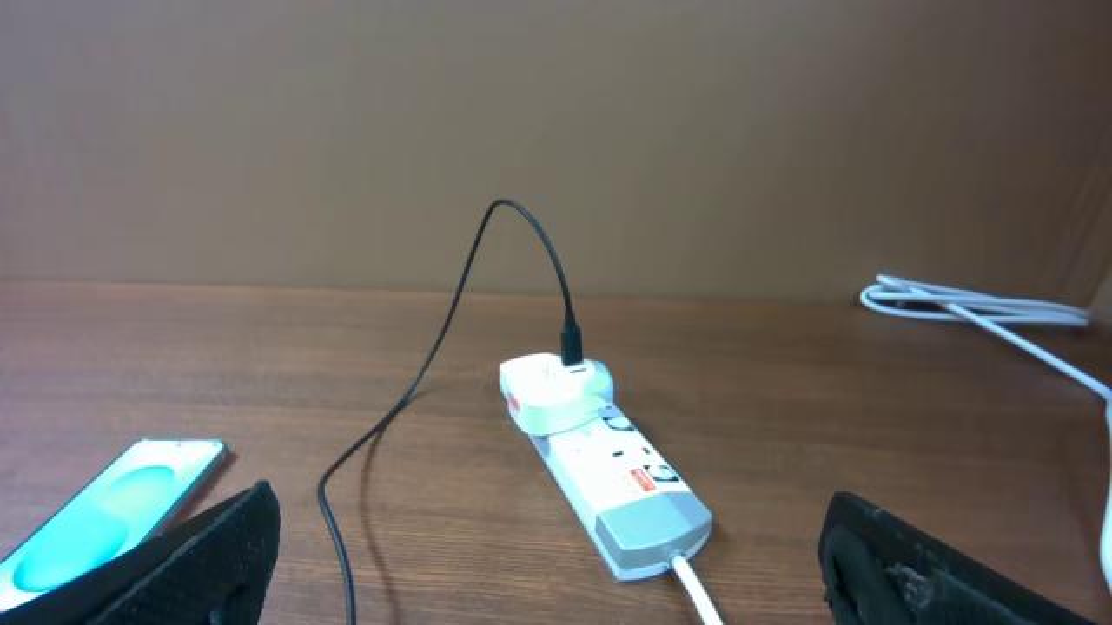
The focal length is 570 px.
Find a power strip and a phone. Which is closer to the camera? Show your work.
Power strip: at (643, 514), depth ~ 31.0 cm
Phone: at (141, 488), depth ~ 35.0 cm
Compare the depths: 31.0 < 35.0
Answer: power strip
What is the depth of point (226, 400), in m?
0.452
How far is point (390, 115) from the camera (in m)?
0.573
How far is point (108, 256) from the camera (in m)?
0.662
